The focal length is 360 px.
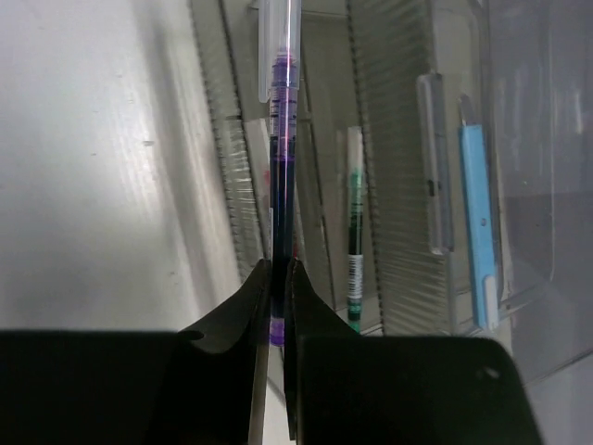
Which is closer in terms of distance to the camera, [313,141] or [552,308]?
[313,141]

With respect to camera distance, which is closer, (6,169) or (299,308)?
(299,308)

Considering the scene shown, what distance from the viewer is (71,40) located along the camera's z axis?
0.215 meters

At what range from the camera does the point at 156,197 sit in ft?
0.805

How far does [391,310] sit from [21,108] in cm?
24.2

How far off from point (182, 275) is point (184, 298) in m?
0.017

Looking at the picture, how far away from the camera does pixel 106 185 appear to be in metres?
0.231

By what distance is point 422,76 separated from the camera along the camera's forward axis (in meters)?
0.147

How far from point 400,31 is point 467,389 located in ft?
0.533

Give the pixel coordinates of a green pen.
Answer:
(354,233)

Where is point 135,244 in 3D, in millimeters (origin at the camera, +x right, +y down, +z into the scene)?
(-108, 11, 242)

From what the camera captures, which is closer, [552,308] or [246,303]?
[246,303]

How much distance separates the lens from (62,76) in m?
0.215

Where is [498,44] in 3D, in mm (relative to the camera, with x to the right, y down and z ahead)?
(133, -121, 237)

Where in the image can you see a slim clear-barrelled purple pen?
[280, 158]

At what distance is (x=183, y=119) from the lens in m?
0.249

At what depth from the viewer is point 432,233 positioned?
0.151 m

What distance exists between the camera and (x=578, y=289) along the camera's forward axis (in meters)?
0.336

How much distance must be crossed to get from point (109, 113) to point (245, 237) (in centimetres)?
12.0

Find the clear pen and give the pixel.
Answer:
(283, 130)
